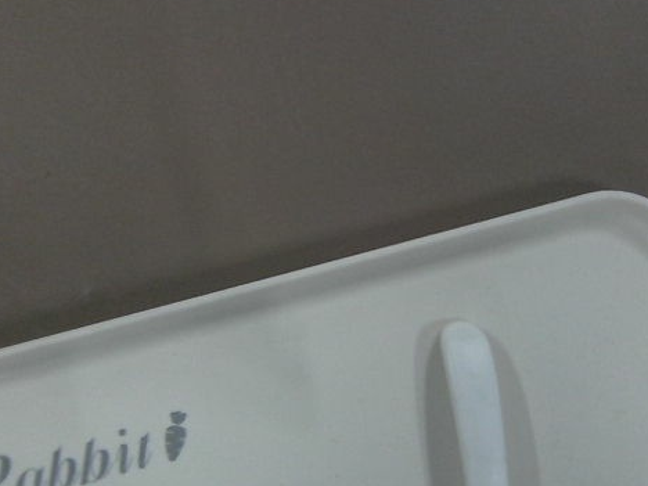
Input: does the camera sit more than 520 mm from the spot at pixel [90, 158]
Write 1 for yes and 0 for no.
Output: 0
Input: The tray at [272, 370] is how far from the camera?
Output: ~232 mm
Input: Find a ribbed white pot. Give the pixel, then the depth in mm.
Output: Not found
